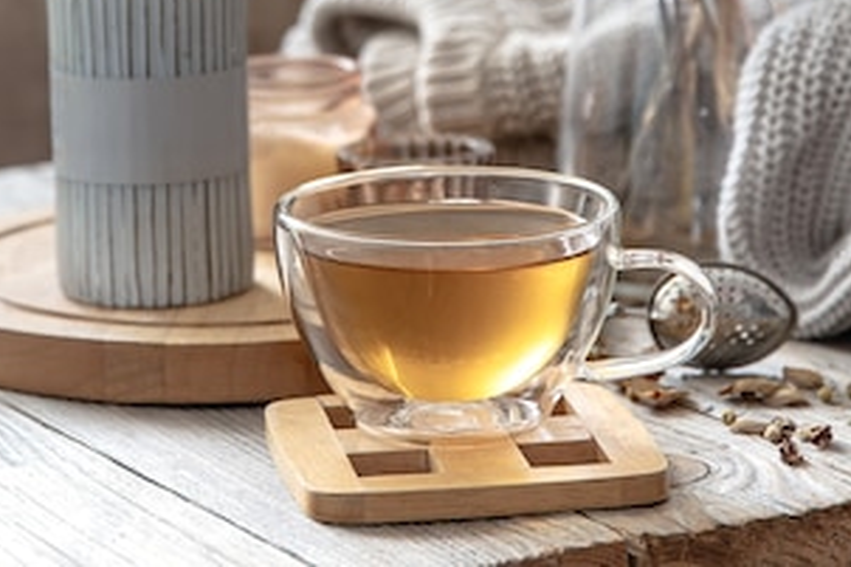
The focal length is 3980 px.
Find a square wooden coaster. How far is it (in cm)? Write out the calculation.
Position in the image: (466, 472)
Edge pixels: (280, 466), (663, 461)
Span in the image = √((663 − 280)² + (466 − 461)²) = 383 px
Actual span ≈ 11.3 cm
Distance = focal length × actual span ÷ span in the image = 3980 × 11.3 ÷ 383 = 117.4 cm
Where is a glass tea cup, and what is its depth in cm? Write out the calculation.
Position in the image: (460, 291)
Edge pixels: (280, 275), (714, 308)
Span in the image = √((714 − 280)² + (308 − 275)²) = 435 px
Actual span ≈ 13.1 cm
Distance = focal length × actual span ÷ span in the image = 3980 × 13.1 ÷ 435 = 119.9 cm
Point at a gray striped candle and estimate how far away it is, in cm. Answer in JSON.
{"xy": [150, 111], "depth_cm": 130.5}
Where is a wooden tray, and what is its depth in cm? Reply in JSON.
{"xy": [74, 342], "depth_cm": 128.0}
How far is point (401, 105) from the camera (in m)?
1.515
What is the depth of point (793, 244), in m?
1.366
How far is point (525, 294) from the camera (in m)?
1.179
